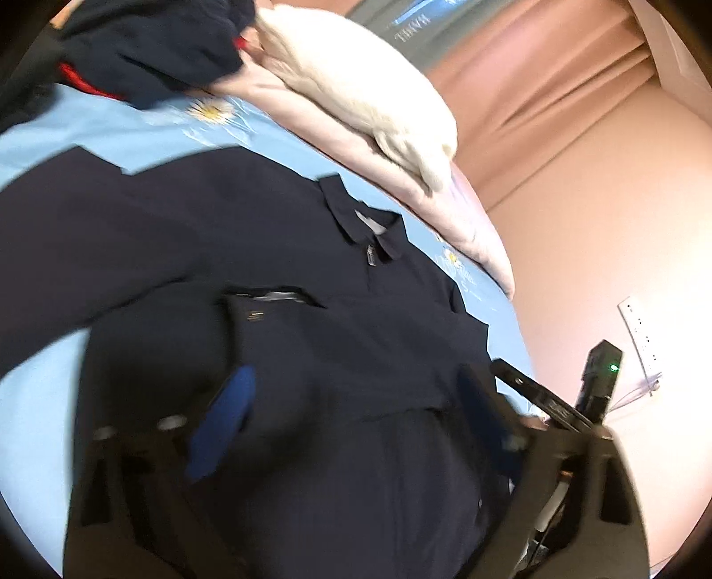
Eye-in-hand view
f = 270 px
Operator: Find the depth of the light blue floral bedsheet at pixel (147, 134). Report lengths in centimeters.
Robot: 19.1 centimeters
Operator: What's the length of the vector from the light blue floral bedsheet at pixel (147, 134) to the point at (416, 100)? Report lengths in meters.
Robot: 0.438 meters
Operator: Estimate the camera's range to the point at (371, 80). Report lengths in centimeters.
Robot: 36.2 centimeters
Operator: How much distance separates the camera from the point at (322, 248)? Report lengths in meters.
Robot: 0.273 meters
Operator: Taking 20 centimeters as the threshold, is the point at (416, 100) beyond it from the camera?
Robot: yes
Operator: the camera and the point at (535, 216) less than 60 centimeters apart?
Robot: no
